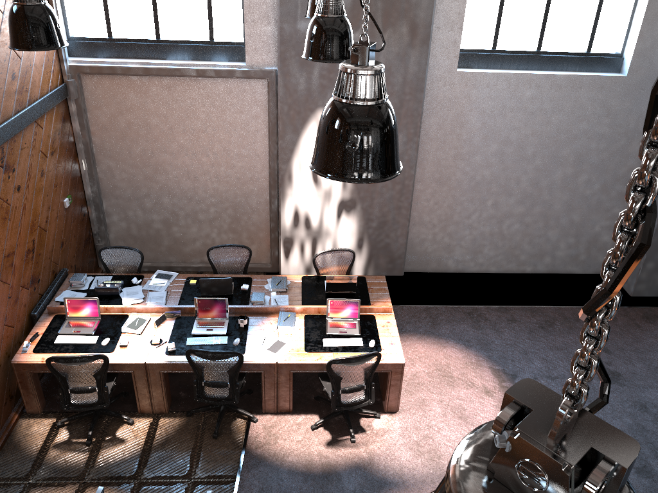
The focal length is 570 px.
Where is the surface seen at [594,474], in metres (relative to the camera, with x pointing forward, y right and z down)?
(0.54, 0.25, 0.22)

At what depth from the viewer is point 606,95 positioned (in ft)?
25.8

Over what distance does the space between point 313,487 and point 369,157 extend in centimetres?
410

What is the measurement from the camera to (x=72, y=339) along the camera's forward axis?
244 inches

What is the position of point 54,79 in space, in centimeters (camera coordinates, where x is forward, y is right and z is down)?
(710, -342, -208)

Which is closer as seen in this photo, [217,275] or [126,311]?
[126,311]

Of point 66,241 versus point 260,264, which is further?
point 260,264

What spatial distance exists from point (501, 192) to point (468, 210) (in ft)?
1.79

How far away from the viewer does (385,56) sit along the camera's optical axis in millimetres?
7157

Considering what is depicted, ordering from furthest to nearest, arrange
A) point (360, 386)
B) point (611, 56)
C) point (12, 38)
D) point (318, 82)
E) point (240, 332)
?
1. point (611, 56)
2. point (318, 82)
3. point (240, 332)
4. point (360, 386)
5. point (12, 38)

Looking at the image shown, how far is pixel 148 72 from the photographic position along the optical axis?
7393 millimetres

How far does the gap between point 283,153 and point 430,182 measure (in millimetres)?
2236

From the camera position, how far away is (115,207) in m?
8.38

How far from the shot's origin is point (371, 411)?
250 inches

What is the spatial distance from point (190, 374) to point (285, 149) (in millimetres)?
3163

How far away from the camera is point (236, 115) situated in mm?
7775

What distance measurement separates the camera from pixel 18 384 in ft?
19.8

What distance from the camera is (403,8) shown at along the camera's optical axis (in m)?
6.88

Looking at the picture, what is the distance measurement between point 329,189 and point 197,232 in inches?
86.0

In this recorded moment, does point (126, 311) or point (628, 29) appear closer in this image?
point (126, 311)

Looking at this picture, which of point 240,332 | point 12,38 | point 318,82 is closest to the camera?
point 12,38

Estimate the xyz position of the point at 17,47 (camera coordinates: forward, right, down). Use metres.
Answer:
(4.50, -2.46, -1.58)

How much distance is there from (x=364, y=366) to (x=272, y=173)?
11.4ft
